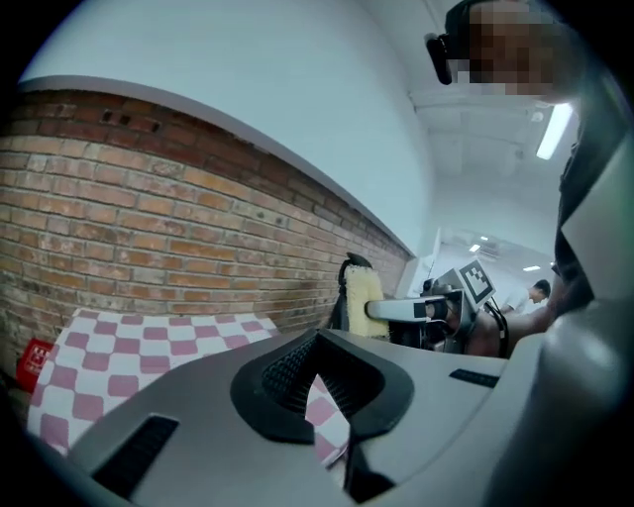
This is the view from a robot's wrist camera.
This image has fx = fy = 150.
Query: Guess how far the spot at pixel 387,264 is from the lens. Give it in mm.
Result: 1677 millimeters
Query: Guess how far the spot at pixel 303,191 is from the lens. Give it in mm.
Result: 661 millimeters
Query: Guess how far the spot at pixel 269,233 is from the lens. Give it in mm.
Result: 614 millimeters
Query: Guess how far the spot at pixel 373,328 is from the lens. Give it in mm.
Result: 180 millimeters
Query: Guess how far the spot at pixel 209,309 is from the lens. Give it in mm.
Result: 514 millimeters
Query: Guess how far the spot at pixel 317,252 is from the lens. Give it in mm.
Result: 833 millimeters
